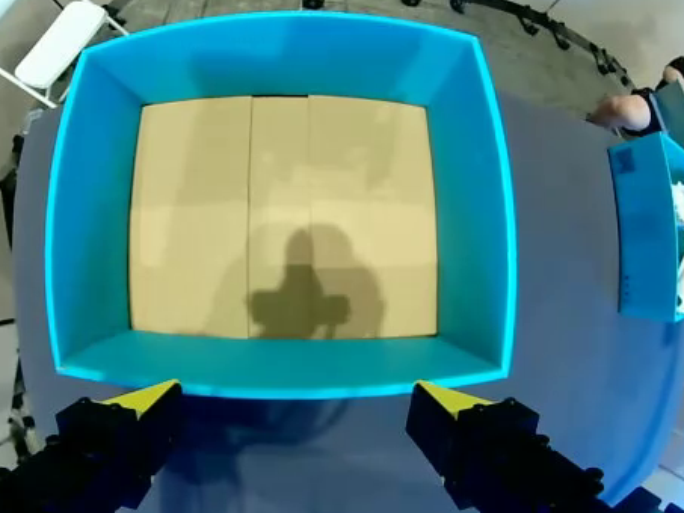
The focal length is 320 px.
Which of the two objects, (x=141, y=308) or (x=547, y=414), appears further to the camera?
(x=547, y=414)

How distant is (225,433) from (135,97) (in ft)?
1.391

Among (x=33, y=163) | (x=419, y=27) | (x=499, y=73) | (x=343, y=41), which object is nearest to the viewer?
(x=419, y=27)

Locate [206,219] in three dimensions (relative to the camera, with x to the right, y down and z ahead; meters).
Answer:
(-0.146, -0.041, 0.323)

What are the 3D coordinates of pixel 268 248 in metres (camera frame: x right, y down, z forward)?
(-0.078, -0.009, 0.333)

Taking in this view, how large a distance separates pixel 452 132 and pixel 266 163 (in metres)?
0.204

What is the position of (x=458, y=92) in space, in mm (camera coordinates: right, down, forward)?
(122, -163, 277)

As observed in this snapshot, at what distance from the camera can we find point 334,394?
204mm

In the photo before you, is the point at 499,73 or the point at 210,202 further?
the point at 499,73

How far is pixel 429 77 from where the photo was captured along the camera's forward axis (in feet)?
0.980

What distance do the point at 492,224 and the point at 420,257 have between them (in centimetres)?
11.9

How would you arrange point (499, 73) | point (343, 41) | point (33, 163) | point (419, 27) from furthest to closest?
point (499, 73)
point (33, 163)
point (343, 41)
point (419, 27)

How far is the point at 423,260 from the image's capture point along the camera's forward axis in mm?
357

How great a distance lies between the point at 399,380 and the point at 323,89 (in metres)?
0.308

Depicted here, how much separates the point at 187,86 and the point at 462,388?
0.493 m

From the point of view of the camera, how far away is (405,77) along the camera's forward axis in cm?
30.2

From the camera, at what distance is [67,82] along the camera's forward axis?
38.31 inches

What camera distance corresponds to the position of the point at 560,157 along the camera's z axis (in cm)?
40.1

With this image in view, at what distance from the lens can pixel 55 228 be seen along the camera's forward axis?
178 millimetres

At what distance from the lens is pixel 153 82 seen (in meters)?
0.269

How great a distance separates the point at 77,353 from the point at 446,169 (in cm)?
40.8

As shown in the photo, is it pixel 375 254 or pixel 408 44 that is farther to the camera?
pixel 375 254

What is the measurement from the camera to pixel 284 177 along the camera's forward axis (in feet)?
1.105
